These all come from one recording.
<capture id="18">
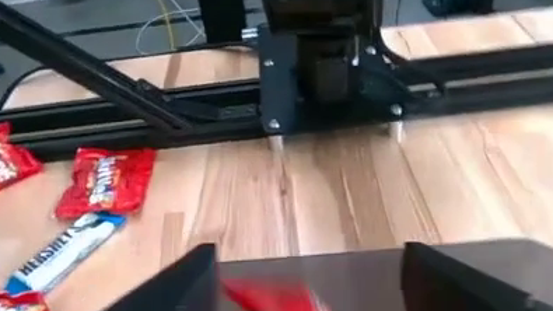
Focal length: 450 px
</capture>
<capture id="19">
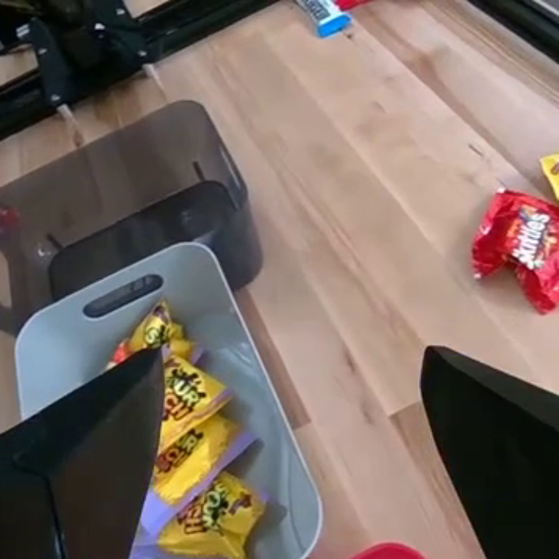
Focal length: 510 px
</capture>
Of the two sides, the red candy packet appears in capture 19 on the right.
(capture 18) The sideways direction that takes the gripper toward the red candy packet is left.
